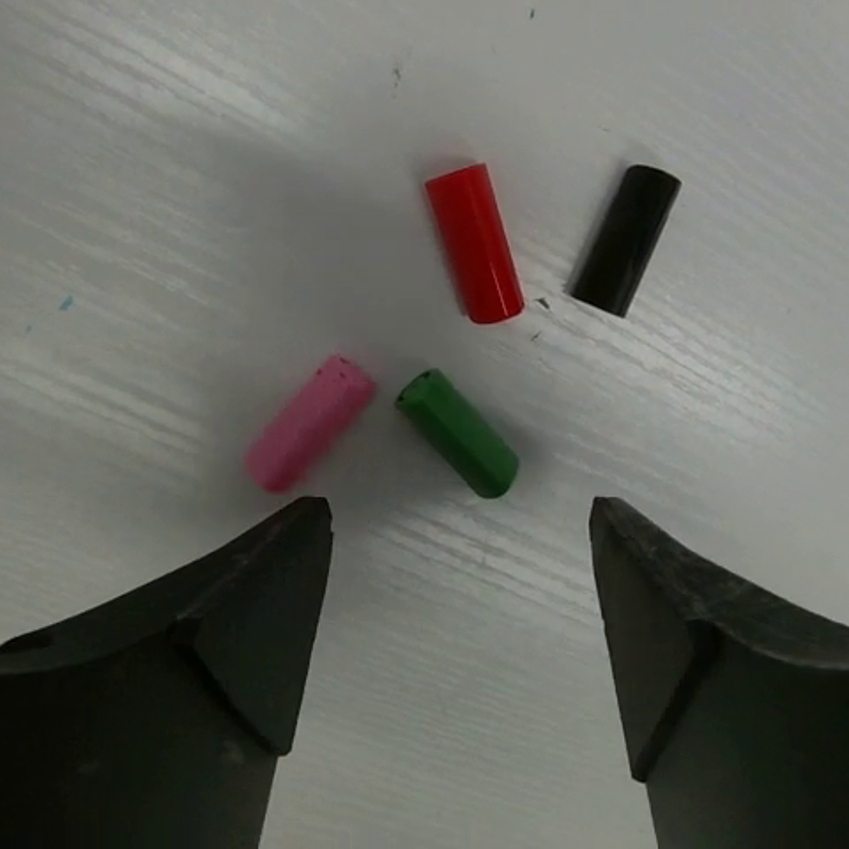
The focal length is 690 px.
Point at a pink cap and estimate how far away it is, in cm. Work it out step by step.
Position in the image: (333, 398)
Opposite edges: (259, 481), (357, 370)
Size in the image = sqrt((357 - 259)**2 + (481 - 370)**2) = 148 px
True size ~ 3.2 cm
Depth = focal length * true size / size in the image = 690 * 3.2 / 148 = 14.9 cm
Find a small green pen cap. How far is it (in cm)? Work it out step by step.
Position in the image: (435, 407)
Opposite edges: (413, 383), (508, 487)
Size in the image = sqrt((508 - 413)**2 + (487 - 383)**2) = 141 px
True size ~ 3.1 cm
Depth = focal length * true size / size in the image = 690 * 3.1 / 141 = 15.2 cm
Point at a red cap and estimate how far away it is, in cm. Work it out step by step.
Position in the image: (464, 202)
Opposite edges: (454, 172), (497, 321)
Size in the image = sqrt((497 - 454)**2 + (321 - 172)**2) = 155 px
True size ~ 3.0 cm
Depth = focal length * true size / size in the image = 690 * 3.0 / 155 = 13.4 cm
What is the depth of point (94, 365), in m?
0.14
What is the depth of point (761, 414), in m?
0.17
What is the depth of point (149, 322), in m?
0.14
